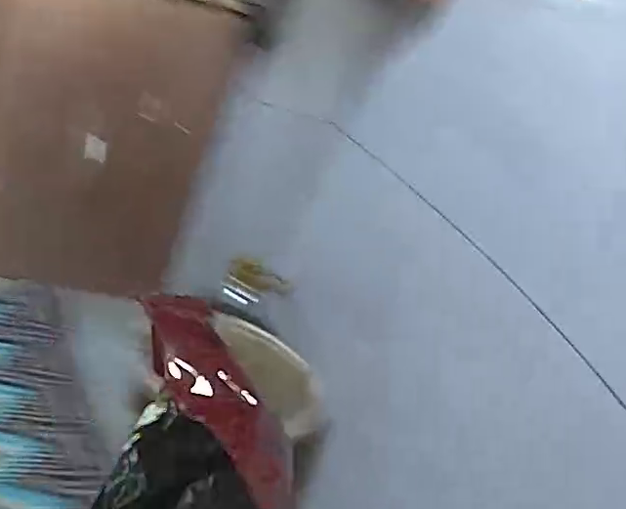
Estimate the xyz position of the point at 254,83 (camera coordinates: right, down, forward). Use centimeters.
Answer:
(-9.1, -30.2, 102.0)

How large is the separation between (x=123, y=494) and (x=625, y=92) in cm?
55.6

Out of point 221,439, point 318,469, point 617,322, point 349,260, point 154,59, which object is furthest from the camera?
point 154,59

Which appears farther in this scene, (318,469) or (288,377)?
(288,377)

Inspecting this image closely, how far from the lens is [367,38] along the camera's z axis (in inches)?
37.83

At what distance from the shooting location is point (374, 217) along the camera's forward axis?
0.858 m

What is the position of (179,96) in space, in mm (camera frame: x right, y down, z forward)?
(-237, -307, 1092)

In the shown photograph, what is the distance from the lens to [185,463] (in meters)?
0.109

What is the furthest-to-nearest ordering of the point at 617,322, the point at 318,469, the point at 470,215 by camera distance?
the point at 318,469 → the point at 470,215 → the point at 617,322

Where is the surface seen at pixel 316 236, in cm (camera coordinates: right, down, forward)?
(0.7, -3.0, 100.6)

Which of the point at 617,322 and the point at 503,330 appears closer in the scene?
the point at 617,322

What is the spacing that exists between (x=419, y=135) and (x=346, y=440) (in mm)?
426

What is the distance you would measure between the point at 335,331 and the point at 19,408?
589 millimetres

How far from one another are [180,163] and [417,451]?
0.747 m

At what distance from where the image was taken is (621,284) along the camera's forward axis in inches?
18.42

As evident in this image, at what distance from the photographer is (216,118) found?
113.8 centimetres

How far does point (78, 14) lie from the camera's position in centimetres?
96.1

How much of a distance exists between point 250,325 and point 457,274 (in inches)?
15.72

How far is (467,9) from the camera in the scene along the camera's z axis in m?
0.752

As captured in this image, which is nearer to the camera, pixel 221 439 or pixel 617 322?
pixel 221 439

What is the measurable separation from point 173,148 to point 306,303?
0.411 m

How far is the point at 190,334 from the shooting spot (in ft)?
0.404

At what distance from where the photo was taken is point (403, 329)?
73.6cm
